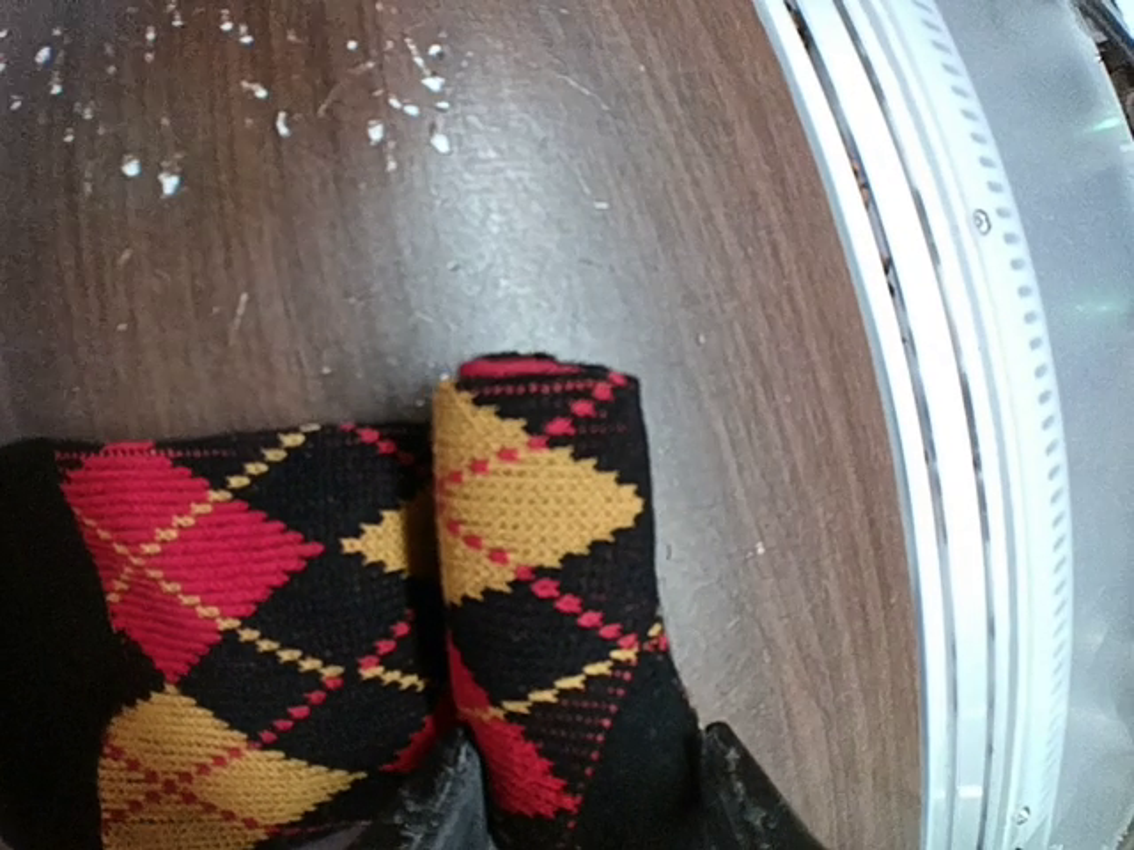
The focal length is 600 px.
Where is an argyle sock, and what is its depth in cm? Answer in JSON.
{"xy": [532, 549], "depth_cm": 7.3}
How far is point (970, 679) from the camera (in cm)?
17.6
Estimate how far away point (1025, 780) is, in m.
0.20
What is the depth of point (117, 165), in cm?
7.9
